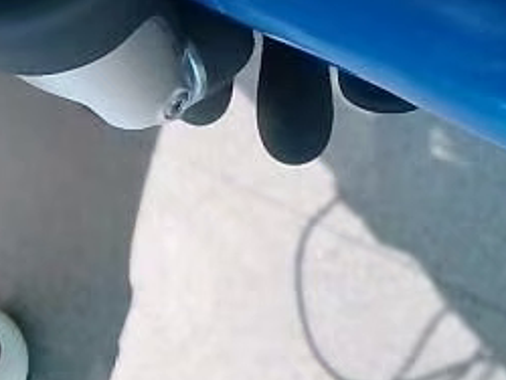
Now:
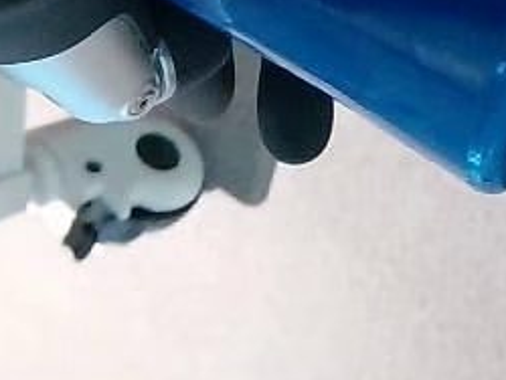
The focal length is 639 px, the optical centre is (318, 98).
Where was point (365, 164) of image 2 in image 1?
[218, 361]
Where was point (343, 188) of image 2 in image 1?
out of view
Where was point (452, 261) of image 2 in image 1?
out of view
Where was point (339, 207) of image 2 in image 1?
out of view
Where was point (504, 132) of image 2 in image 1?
on the gripper
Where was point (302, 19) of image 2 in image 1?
on the gripper
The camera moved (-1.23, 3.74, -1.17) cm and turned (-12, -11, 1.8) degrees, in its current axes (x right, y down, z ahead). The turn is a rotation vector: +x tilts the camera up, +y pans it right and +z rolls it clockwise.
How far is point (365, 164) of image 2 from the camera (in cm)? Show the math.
Same point in image 1: (218, 361)
Lens distortion: small
Without the rotation = (218, 361) rotated by (12, 11, -1.8) degrees = (350, 214)
Disparity in y = 214 − 164 = 50 px
Pixels from centre = 214 − 98 = 116 px
Depth = (focal length × move down − pixels from centre × move ahead) / disparity = (639 × 3.74 − 116 × (-1.17)) / 50 = (2389.86 − (-135.72)) / 50 = 2525.58 / 50 = 50.5 cm
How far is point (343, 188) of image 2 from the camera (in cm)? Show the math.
Same point in image 1: out of view, so can't triangulate
Depth by eye ≈ 52.3 cm
